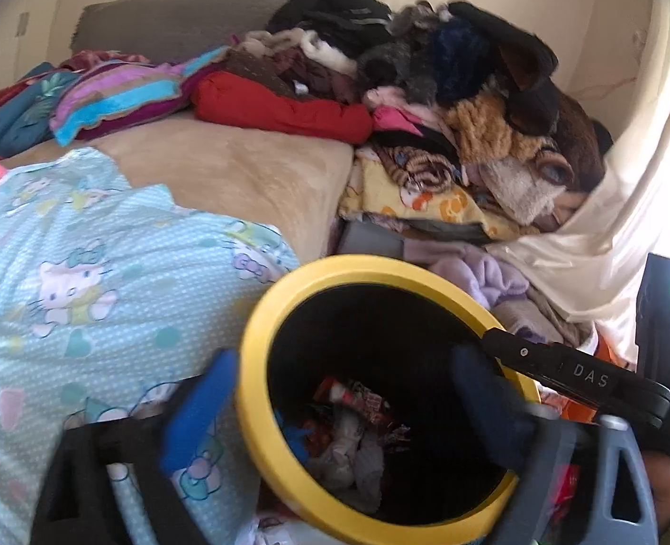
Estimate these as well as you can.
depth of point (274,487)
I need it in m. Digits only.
0.123
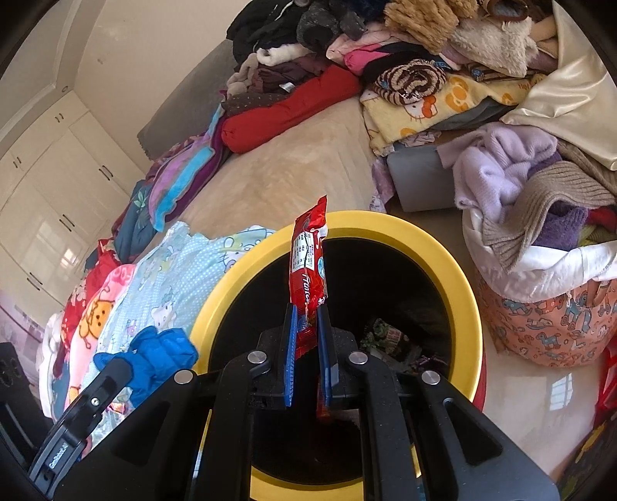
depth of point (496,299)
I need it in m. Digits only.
0.317
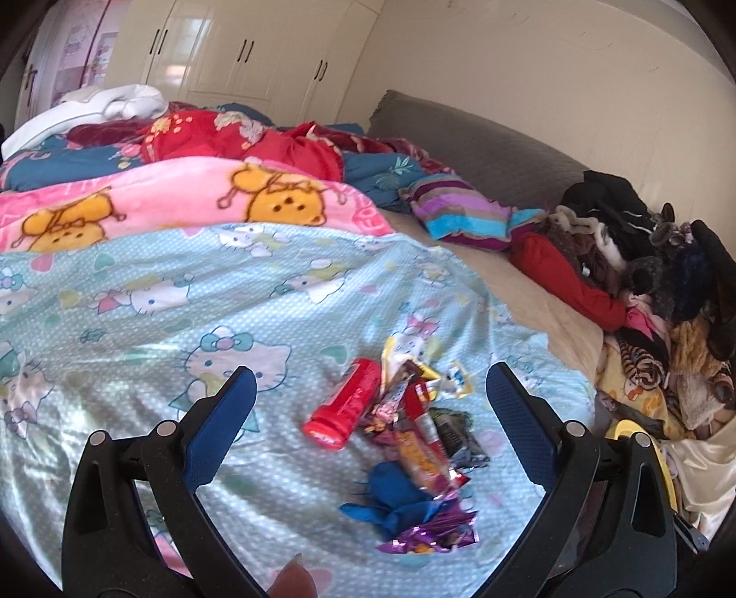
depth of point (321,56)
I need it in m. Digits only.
1.997
